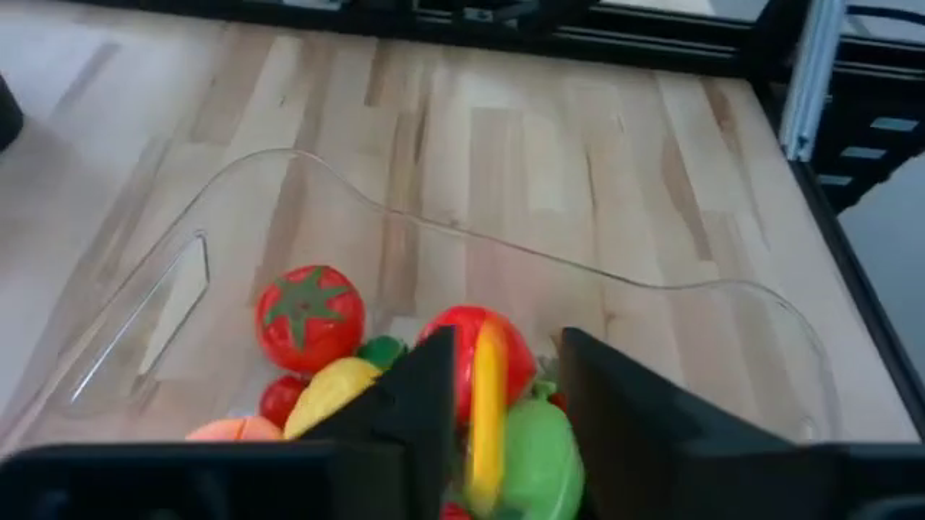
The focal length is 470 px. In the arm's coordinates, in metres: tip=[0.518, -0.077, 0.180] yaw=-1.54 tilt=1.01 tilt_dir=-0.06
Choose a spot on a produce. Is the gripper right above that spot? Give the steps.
Produce: at (310, 305)
Where the gripper would land: (447, 495)
Gap right in the image ≈ -0.074 m
Gap up in the image ≈ 0.070 m
Image right, in the arm's axes = (cos(yaw), sin(yaw)) = (cos(-1.54), sin(-1.54)) = (0.031, -1.000)
Image up, in the arm's axes = (-sin(yaw), cos(yaw)) = (1.000, 0.031)
Move = gap right × image right + gap up × image up = -0.074 × (0.031, -1.000) + 0.070 × (1.000, 0.031) = (0.068, 0.076) m
Goal = tip + move = (0.518, -0.077) + (0.068, 0.076) = (0.586, -0.001) m
Length of the move = √(0.068² + 0.076²) = 0.102 m
Lined up (within 0.02 m)? 0.102 ≥ 0.02, so no
